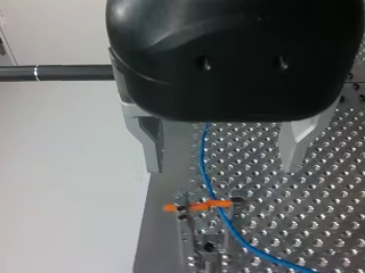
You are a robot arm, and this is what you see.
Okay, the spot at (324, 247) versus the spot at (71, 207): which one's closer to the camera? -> The spot at (324, 247).
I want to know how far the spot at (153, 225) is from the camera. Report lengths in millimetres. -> 352 millimeters.
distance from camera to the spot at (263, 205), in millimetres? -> 361 millimeters.
